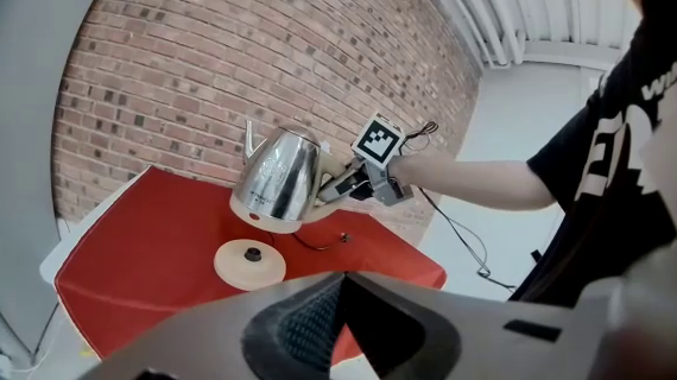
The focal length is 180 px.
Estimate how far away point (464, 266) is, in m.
1.398
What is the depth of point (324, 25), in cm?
70.6
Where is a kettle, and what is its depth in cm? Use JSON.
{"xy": [274, 194], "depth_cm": 29.0}
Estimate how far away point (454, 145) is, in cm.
157.6
